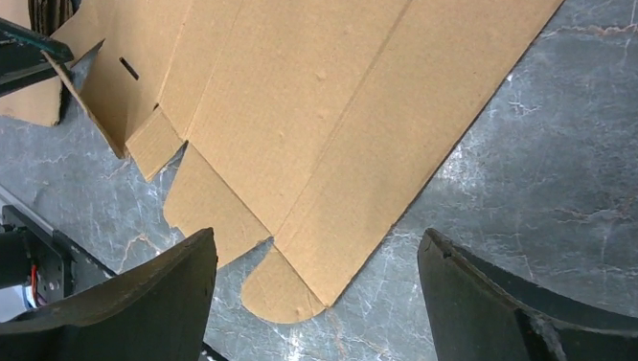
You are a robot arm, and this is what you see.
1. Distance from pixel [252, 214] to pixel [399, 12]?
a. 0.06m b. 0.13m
b. 0.13m
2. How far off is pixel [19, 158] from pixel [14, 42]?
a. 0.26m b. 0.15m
a. 0.26m
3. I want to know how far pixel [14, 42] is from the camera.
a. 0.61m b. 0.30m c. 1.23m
b. 0.30m
